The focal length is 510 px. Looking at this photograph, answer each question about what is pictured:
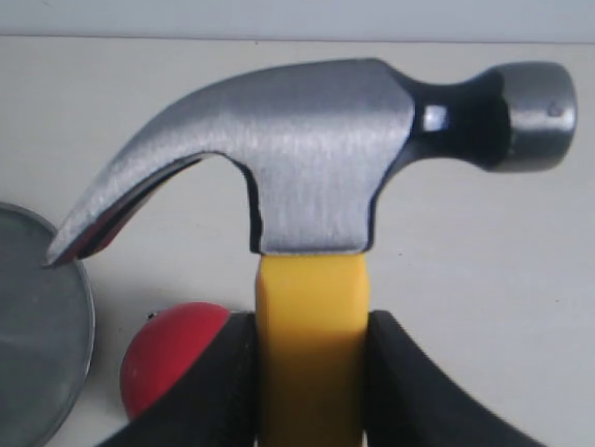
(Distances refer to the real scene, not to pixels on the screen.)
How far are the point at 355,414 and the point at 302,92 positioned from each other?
62 millimetres

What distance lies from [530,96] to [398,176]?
0.949ft

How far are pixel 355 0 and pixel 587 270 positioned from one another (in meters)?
0.240

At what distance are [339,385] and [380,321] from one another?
0.018 metres

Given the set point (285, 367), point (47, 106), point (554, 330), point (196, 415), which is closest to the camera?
point (196, 415)

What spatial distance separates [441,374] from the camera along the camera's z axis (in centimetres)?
8.9

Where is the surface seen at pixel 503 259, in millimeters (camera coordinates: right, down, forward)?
(140, 24, 349)

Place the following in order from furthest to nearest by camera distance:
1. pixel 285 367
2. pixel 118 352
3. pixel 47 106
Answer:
pixel 47 106, pixel 118 352, pixel 285 367

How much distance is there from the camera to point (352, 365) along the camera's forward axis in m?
0.098

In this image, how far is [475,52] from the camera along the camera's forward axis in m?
0.377

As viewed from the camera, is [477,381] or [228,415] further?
[477,381]

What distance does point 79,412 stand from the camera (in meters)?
0.385

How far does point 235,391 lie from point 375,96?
0.183 feet

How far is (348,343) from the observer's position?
9.7 centimetres

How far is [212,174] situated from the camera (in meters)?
0.401

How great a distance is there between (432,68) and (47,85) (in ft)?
1.063

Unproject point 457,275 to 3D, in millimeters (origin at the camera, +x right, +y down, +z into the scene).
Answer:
(111, 36, 352)

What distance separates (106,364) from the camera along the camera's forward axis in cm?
38.8

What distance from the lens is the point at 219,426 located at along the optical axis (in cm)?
7.4

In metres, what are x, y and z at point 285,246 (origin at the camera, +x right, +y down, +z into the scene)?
(-0.002, 0.004, 0.096)

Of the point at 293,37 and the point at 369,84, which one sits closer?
the point at 369,84

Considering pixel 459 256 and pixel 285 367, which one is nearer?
pixel 285 367

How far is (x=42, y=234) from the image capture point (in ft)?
1.316
